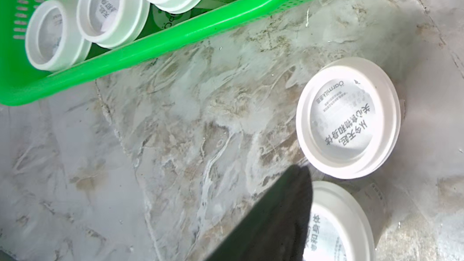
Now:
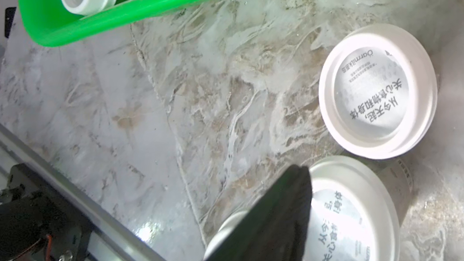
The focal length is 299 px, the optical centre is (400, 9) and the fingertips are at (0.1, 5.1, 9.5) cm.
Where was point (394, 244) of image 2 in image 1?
out of view
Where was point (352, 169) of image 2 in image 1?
[329, 191]
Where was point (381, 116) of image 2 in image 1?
[353, 139]
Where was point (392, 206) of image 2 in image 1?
[368, 226]
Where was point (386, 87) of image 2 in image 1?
[356, 112]
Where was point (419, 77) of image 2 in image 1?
[385, 100]
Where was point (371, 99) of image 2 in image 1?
[344, 125]
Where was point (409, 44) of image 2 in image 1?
[375, 72]
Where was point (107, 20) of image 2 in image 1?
[80, 74]
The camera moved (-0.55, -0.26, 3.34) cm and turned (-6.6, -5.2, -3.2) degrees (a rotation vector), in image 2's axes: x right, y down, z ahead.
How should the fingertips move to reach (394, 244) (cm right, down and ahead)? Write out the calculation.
Match in image 1: out of view, so can't triangulate
Depth ≈ 16.0 cm
Right of the camera ≈ -0.3 cm
Down from the camera ≈ 11.8 cm
Offset = (right, down, depth) - fingertips = (-0.3, 11.8, 16.0) - (0.1, 5.1, 9.5) = (-0.4, 6.7, 6.5) cm
Would closing now pinch that exact spot? no
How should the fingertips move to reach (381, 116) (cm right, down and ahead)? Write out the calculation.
Match in image 1: (353, 139)
Lens distortion: small, but non-square pixels can throw off triangulation
Depth ≈ 17.4 cm
Right of the camera ≈ -1.1 cm
Down from the camera ≈ 5.8 cm
Offset = (right, down, depth) - fingertips = (-1.1, 5.8, 17.4) - (0.1, 5.1, 9.5) = (-1.2, 0.7, 7.9) cm
Would closing now pinch that exact spot? no
